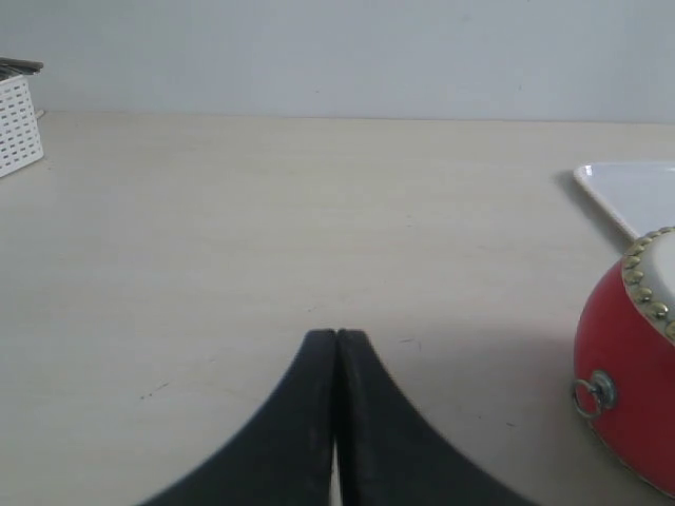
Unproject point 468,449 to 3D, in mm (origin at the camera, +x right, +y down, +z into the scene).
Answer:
(75, 123, 293)

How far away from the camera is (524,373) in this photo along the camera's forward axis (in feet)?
1.108

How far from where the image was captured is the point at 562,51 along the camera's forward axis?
623mm

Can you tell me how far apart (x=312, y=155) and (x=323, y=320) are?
0.261 meters

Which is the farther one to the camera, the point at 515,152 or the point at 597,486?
the point at 515,152

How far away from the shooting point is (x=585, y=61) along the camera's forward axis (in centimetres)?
63.1

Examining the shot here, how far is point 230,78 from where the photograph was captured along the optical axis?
25.40 inches

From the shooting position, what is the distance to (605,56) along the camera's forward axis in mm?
626

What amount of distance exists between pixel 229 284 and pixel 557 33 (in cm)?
48.3

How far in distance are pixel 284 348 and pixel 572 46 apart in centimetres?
50.9

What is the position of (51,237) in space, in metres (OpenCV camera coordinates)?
(-0.243, 0.007, 0.448)

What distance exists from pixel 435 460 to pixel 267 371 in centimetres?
27.8

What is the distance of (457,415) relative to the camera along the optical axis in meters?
0.311

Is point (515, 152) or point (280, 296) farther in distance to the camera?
point (515, 152)

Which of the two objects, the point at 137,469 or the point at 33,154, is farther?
the point at 33,154

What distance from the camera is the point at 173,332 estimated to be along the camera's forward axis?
14.20 inches

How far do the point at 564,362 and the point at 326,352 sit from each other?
0.296m

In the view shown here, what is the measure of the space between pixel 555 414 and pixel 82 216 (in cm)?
41.3

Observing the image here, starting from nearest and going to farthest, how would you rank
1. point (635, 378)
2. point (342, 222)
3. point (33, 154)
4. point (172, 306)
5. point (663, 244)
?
point (635, 378), point (663, 244), point (172, 306), point (342, 222), point (33, 154)

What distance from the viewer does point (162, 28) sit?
610 mm

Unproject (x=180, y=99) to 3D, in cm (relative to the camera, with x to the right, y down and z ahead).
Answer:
(-19.6, -16.5, 66.2)

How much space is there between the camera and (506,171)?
22.12 inches

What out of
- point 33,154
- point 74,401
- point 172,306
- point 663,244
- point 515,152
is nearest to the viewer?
point 663,244
